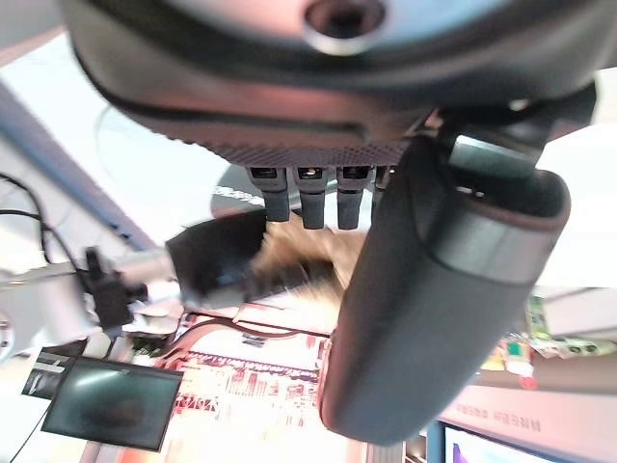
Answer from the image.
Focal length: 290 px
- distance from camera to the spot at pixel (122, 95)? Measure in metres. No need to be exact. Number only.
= 0.05
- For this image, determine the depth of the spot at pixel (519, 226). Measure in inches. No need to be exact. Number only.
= 2
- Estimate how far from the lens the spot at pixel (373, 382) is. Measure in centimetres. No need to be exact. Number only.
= 8
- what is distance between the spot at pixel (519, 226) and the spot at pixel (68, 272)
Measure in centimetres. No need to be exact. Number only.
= 32
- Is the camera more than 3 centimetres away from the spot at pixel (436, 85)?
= yes
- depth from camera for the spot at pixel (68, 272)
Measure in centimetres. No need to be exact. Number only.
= 25
